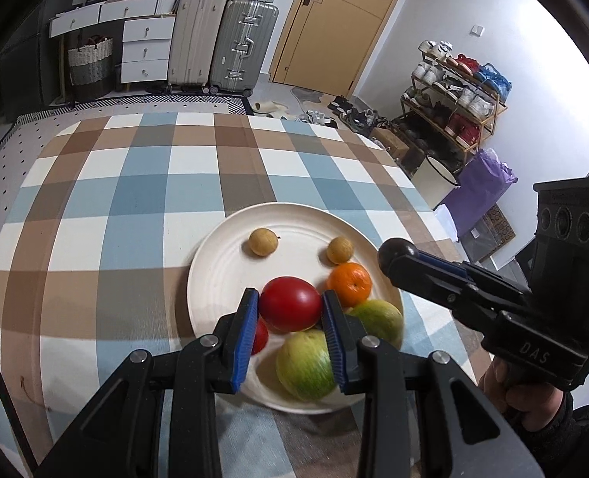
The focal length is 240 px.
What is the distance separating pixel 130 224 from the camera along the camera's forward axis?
0.228m

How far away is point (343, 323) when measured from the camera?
0.092 metres

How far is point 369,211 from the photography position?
38.9cm

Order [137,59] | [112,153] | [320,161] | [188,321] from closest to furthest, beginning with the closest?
1. [188,321]
2. [112,153]
3. [320,161]
4. [137,59]

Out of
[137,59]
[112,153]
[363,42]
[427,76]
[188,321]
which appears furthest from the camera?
[363,42]

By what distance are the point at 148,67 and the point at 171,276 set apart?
1.799 meters

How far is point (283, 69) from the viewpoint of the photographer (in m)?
2.109

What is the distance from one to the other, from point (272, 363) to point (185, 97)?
1781mm

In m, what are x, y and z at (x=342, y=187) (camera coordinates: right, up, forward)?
(0.084, 0.090, 0.404)

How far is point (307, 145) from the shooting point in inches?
17.96

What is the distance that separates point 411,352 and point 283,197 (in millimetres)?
275

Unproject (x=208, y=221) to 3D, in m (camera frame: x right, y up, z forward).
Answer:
(-0.102, 0.020, 0.270)

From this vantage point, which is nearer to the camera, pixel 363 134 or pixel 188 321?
pixel 188 321

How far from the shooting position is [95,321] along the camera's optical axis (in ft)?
0.510

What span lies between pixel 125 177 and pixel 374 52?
10.263 ft

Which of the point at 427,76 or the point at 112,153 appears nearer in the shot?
the point at 112,153

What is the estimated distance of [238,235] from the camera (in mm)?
255

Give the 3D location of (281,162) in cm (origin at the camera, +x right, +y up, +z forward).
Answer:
(-2.2, 13.0, 38.9)

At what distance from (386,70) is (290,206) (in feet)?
9.435

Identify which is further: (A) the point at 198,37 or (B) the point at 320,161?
(A) the point at 198,37

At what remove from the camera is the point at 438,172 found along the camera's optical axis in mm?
1210

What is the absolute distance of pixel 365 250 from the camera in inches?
11.46

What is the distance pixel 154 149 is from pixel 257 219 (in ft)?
0.727
